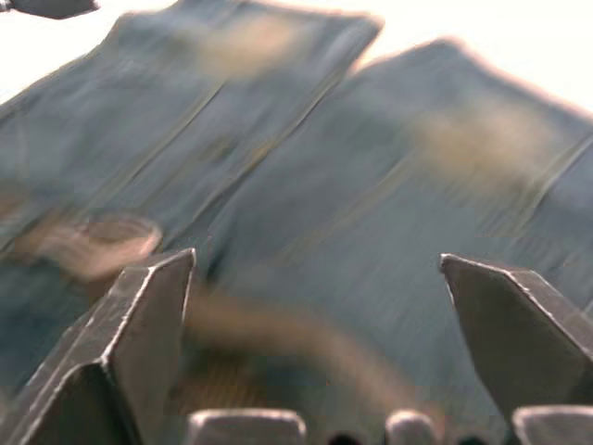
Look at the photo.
Input: Camera-to-pixel [101, 234] range?
[a] 44.9 cm
[b] 31.6 cm
[c] 15.6 cm
[d] 22.2 cm
Output: d
Input: Of pixel [43, 61] and pixel [127, 366], is the latter farther from the camera?
[a] Yes
[b] No
Output: b
Input: Give me the depth of pixel [319, 384].
[a] 2.1 cm
[b] 4.3 cm
[c] 8.6 cm
[d] 17.4 cm
Output: d
Input: At what distance from the camera does pixel [413, 375] appear?
[a] 38.8 cm
[b] 8.6 cm
[c] 4.0 cm
[d] 18.2 cm
Output: d
